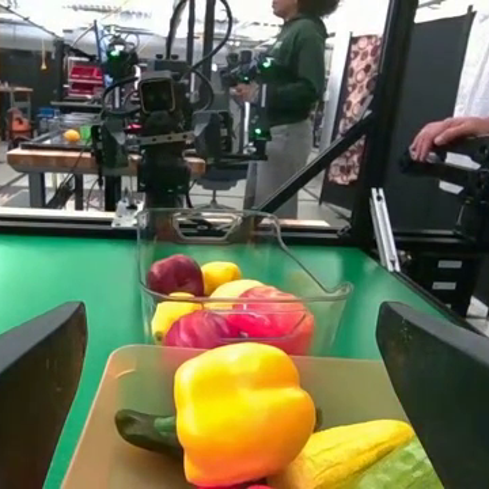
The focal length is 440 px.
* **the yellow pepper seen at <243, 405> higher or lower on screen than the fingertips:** lower
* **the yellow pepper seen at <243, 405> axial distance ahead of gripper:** 9.9 cm
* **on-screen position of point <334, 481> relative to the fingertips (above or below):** below
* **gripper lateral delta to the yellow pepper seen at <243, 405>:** right by 1.5 cm
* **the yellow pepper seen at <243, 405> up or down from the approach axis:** down
